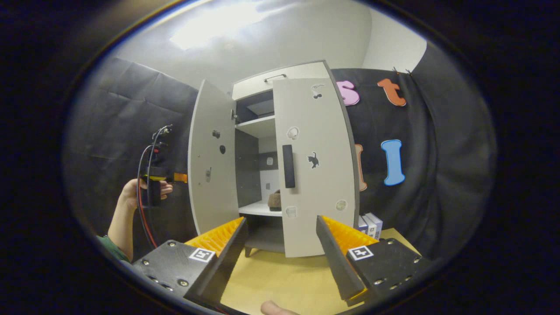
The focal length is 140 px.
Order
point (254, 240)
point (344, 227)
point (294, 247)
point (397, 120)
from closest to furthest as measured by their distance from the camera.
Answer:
point (344, 227), point (294, 247), point (254, 240), point (397, 120)

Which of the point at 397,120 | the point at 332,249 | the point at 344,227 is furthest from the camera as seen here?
the point at 397,120

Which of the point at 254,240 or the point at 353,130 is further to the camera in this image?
the point at 353,130

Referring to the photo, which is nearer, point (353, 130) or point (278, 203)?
point (278, 203)

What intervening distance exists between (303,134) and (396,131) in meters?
0.729

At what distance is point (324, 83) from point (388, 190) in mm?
810

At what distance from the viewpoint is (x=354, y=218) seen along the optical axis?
0.416m

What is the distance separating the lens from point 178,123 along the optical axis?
69.5cm

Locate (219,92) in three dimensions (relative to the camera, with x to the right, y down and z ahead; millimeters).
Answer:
(-289, -364, 540)

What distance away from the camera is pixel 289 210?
44.1cm

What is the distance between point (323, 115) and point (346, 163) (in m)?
0.220

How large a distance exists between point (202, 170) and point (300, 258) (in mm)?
649

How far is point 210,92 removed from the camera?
0.483 metres

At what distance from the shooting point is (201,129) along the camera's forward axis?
0.446 metres

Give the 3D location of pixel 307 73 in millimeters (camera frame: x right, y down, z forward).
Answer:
(130, -486, 553)

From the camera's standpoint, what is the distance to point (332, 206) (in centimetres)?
43.4

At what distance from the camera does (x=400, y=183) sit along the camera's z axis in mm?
667

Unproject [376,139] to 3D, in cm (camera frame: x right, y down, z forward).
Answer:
(61.0, -15.6, 73.5)

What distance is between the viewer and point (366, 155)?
0.756 meters

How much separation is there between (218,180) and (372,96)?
1.108m

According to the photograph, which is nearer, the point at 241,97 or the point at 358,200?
the point at 358,200

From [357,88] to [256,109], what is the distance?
0.742m

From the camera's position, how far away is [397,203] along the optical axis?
66.7 cm
